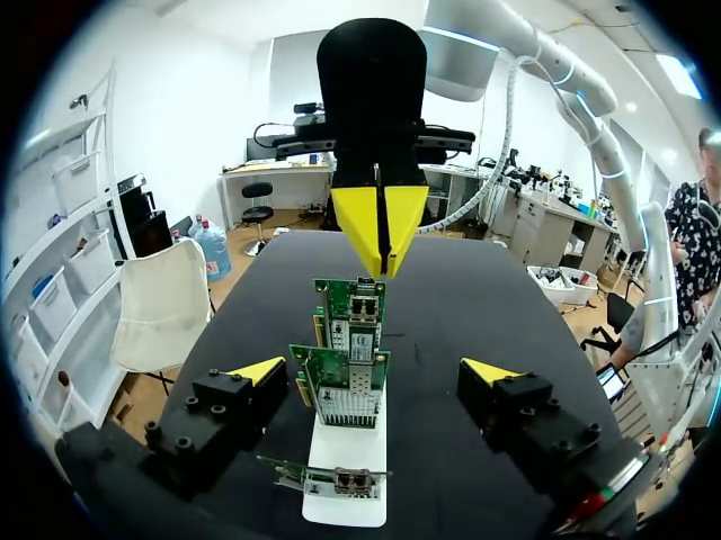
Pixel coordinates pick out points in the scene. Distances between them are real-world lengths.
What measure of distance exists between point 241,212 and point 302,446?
10.126 ft

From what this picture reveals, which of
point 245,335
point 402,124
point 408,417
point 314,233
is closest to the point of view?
point 402,124

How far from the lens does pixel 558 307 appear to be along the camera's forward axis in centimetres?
154.3

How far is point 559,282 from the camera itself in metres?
1.506

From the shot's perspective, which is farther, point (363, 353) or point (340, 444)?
point (340, 444)

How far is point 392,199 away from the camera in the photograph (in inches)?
4.06

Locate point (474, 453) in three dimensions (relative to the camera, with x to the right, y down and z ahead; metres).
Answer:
(0.117, 0.203, 0.193)

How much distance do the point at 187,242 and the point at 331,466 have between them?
3.543 feet

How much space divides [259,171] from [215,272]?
119.8cm

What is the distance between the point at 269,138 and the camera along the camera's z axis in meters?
2.526

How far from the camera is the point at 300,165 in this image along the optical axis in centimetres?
220.4

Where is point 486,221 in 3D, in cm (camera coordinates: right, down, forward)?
(128.8, -61.1, 239.9)

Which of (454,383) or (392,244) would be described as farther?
(454,383)

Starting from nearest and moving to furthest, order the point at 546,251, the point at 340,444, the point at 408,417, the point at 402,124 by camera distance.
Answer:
the point at 402,124 → the point at 340,444 → the point at 408,417 → the point at 546,251

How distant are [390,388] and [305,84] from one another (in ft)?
10.599

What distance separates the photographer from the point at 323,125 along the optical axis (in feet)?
0.440

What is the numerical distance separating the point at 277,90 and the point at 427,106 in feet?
6.234

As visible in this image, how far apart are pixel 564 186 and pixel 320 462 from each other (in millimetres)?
3199

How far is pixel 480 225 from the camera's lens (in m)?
2.272

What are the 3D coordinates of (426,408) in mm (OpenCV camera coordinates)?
(67, 163, 250)

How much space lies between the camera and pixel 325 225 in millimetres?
2335

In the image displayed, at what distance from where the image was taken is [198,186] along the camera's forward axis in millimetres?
1844
